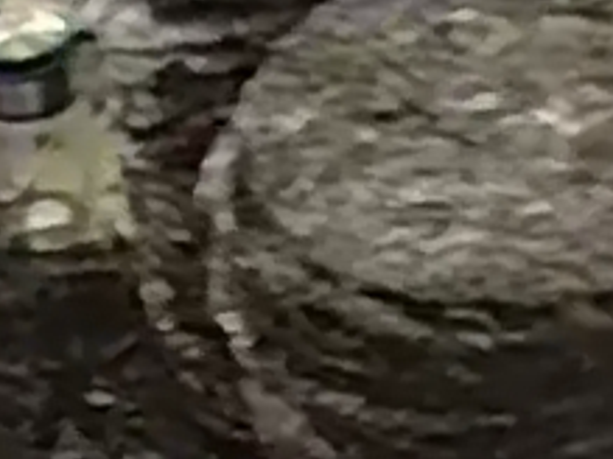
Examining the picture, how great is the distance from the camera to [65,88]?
1.006 metres

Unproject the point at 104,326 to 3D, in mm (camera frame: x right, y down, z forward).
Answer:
(-114, 55, 988)

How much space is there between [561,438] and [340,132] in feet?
0.451

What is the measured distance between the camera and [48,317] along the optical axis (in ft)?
3.154

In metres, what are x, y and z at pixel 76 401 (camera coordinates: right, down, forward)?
(-0.123, 0.093, 0.936)

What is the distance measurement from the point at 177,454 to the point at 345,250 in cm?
39.2

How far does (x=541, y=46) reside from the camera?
0.655 metres

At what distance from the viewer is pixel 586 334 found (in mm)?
555

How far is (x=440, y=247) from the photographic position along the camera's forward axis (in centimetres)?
58.1

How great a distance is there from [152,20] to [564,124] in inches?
10.90

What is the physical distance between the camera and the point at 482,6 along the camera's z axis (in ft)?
2.241

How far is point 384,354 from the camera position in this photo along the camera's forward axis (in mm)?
591

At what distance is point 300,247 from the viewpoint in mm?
593

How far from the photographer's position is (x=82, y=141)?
1.154 metres

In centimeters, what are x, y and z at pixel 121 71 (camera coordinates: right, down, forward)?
(-9.1, -7.8, 86.7)

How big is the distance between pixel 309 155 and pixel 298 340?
68 millimetres

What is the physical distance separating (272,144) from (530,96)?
3.80 inches
